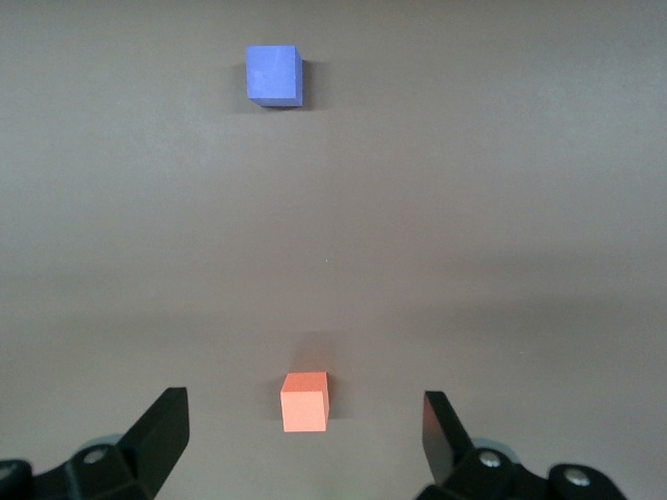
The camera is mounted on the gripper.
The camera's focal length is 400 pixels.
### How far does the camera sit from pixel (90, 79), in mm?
550 mm

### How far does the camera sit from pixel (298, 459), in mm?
656 mm

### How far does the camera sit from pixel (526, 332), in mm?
593 mm

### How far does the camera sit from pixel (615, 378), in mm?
600 mm

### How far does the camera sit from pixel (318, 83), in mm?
537 mm

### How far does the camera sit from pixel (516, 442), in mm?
629 mm

